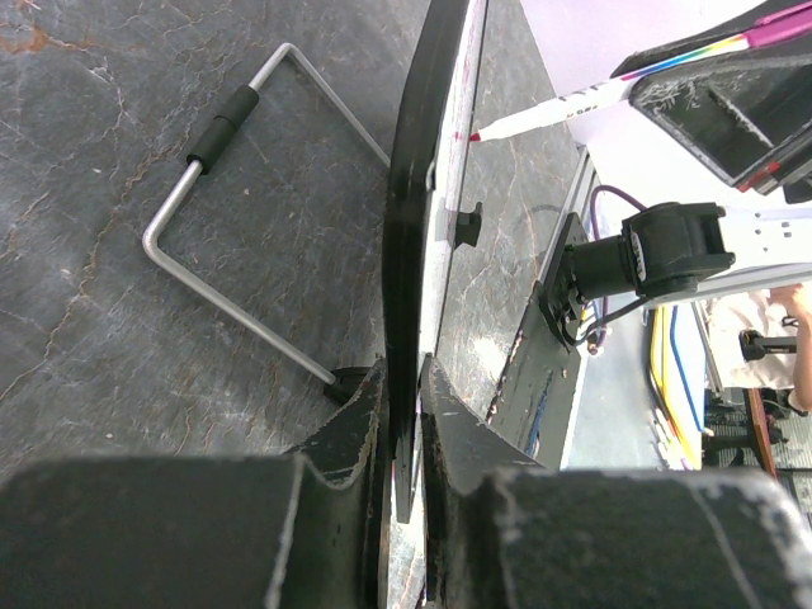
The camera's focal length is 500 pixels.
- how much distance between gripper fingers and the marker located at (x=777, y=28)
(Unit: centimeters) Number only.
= 22.4
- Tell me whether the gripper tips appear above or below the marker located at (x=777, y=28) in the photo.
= below
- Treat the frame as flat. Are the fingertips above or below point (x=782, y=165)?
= below
